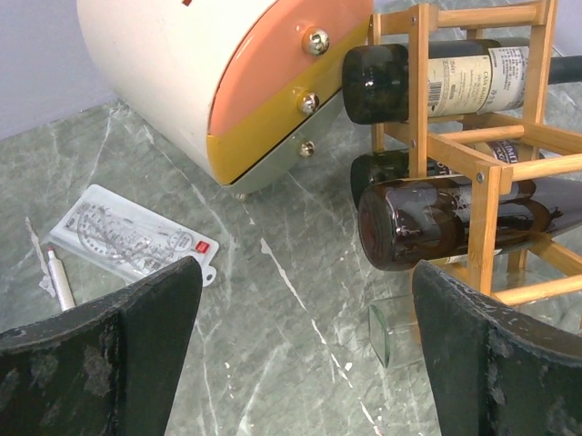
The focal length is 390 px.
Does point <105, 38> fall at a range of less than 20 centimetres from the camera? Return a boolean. false
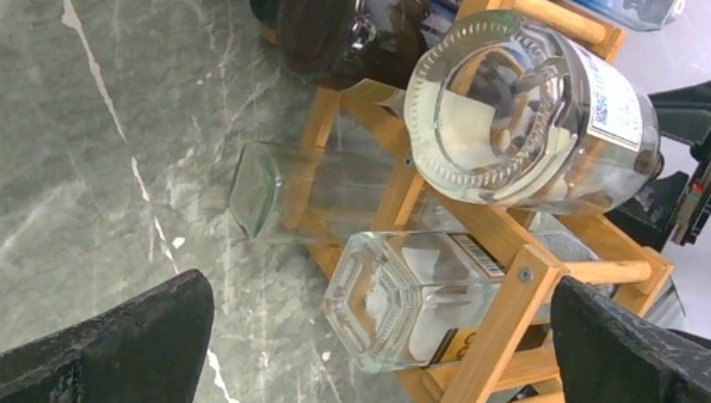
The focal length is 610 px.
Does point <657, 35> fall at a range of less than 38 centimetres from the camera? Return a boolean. false
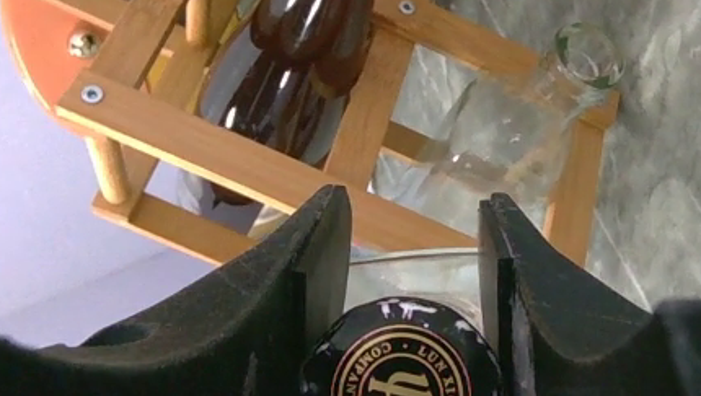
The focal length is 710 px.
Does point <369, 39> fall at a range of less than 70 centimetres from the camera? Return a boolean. true
